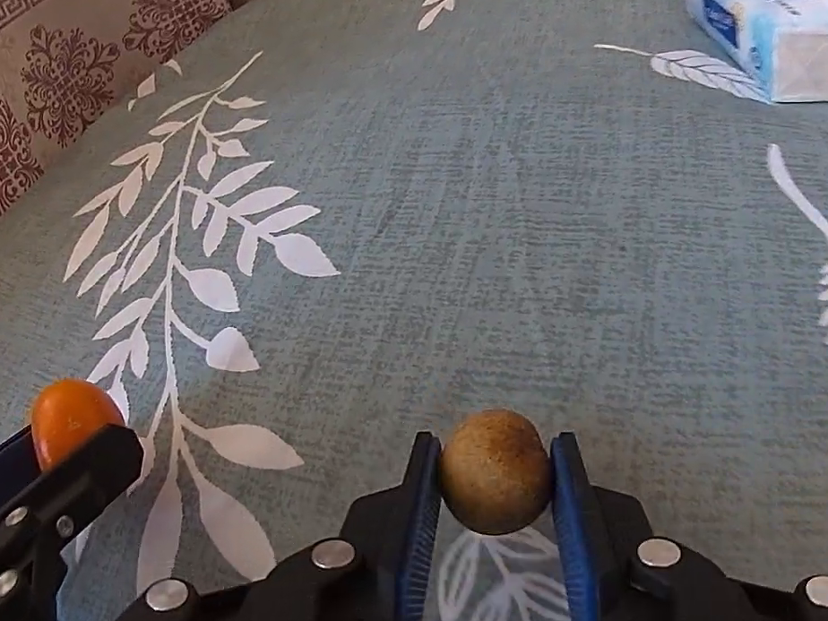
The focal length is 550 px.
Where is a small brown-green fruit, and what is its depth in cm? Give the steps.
Pixel: (494, 468)
Opposite edges: (475, 414), (514, 531)
Apparent size = √((514 - 475)² + (531 - 414)²) = 123 px
Actual size ≈ 2.6 cm
Depth = focal length · actual size / apparent size = 550 · 2.6 / 123 = 11.6 cm
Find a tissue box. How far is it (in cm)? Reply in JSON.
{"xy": [772, 27], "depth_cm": 21.0}
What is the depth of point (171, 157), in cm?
29.0
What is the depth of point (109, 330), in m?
0.21
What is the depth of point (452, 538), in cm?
14.0
